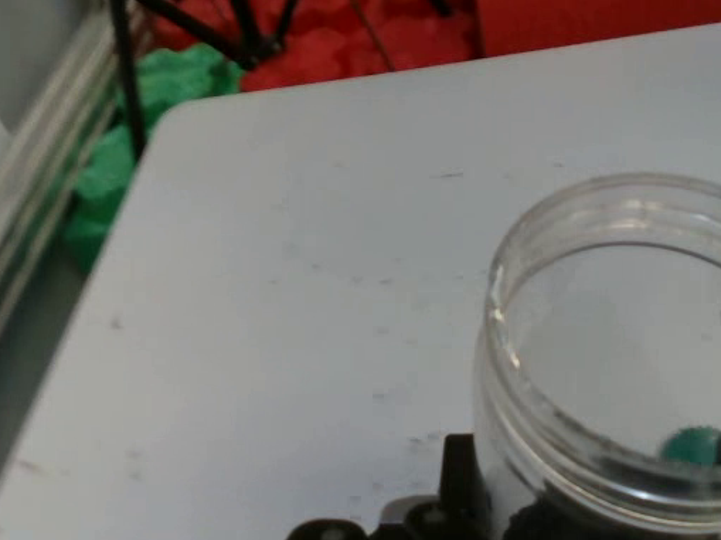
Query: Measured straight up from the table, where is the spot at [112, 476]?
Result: 0.0 cm
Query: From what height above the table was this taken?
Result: 43.6 cm
